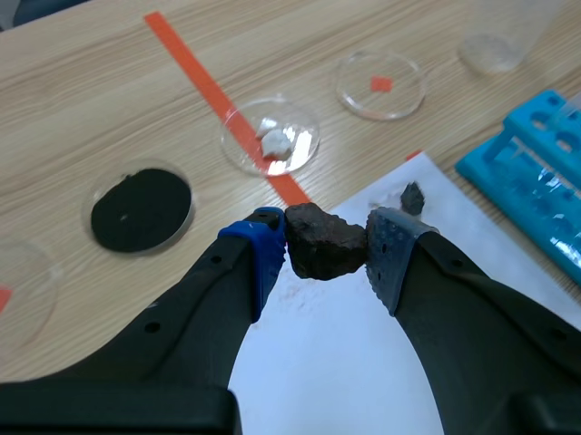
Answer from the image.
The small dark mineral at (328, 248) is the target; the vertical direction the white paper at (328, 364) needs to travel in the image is up.
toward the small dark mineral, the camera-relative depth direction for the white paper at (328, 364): closer
